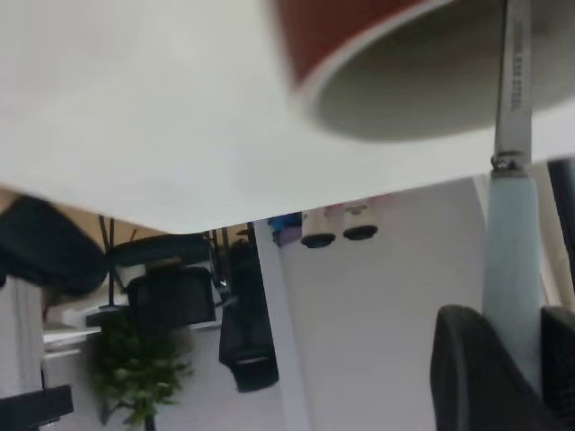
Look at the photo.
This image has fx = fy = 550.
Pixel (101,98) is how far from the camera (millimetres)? 303 mm
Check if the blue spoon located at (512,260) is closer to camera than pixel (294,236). yep
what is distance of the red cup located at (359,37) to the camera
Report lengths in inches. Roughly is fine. 4 in
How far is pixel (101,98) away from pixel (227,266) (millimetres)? 2795 mm
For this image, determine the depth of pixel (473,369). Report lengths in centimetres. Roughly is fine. 10 cm
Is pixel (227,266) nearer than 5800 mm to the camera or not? yep
